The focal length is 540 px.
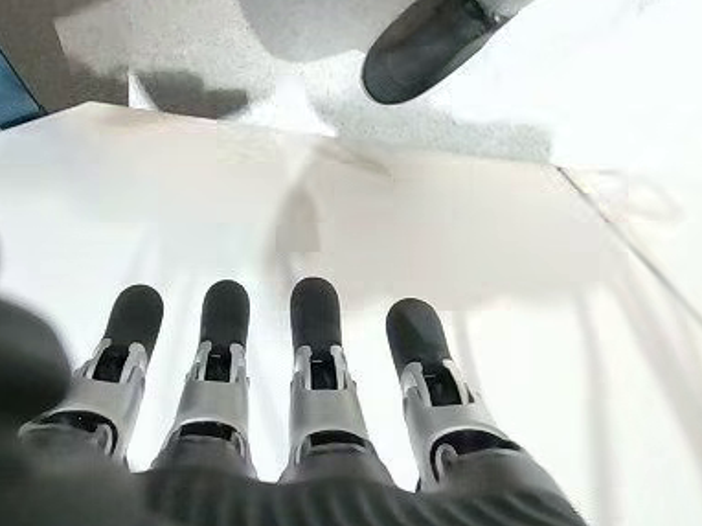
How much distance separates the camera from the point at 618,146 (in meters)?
0.532

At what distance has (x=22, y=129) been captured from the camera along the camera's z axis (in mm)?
334

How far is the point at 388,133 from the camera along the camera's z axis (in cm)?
53.4

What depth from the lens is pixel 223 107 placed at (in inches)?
20.80

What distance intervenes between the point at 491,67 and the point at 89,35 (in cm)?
36.2

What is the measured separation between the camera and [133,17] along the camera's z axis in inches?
19.38

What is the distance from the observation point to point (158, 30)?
19.64 inches

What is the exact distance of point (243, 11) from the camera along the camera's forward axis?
49.6cm

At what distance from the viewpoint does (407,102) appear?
20.29 inches

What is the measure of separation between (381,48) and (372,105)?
48mm

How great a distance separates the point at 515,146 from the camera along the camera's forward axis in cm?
53.4

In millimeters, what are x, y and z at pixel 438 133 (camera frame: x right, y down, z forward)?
(73, -115, 531)

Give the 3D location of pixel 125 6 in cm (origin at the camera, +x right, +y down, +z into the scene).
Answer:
(-20.4, -23.5, 48.8)

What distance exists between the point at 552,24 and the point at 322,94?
18.7cm

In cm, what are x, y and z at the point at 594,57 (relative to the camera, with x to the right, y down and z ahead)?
(18.9, -16.2, 50.9)
